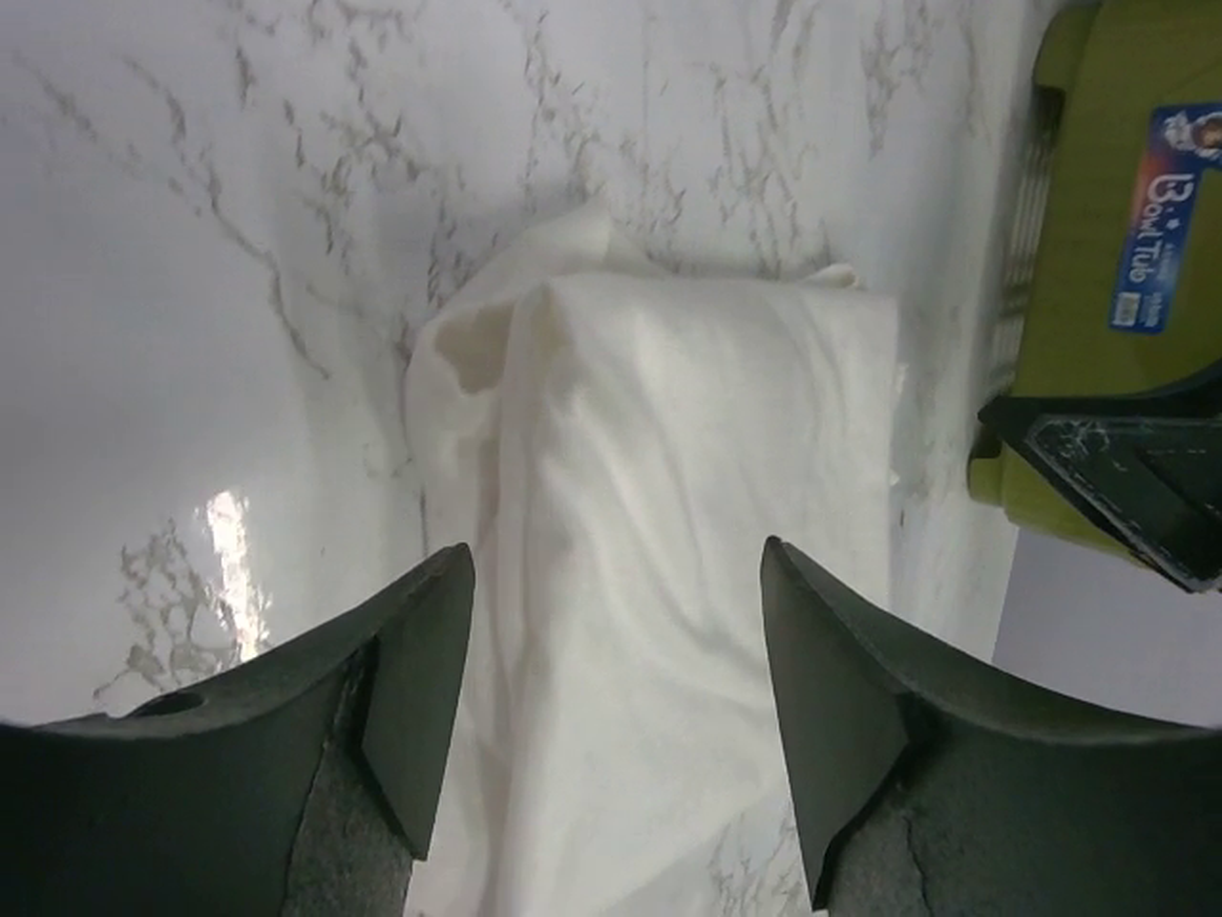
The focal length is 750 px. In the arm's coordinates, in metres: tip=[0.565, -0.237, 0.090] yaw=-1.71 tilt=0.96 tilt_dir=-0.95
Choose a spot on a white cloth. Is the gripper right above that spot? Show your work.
White cloth: at (621, 421)
Spot straight below the gripper: (422, 481)
Offset right in the picture ≈ 0.029 m
Offset up in the picture ≈ 0.018 m
Picture right, in the arm's axes = (cos(yaw), sin(yaw)) = (cos(-1.71), sin(-1.71)) = (-0.139, -0.990)
Picture up, in the arm's axes = (-sin(yaw), cos(yaw)) = (0.990, -0.139)
Move = offset right × picture right + offset up × picture up = 0.029 × (-0.139, -0.990) + 0.018 × (0.990, -0.139) = (0.014, -0.031) m
New position = tip + move = (0.565, -0.237) + (0.014, -0.031) = (0.579, -0.268) m
Length of the move = √(0.014² + (-0.031)²) = 0.034 m
Lined up (within 0.02 m)? 0.034 ≥ 0.02, so no
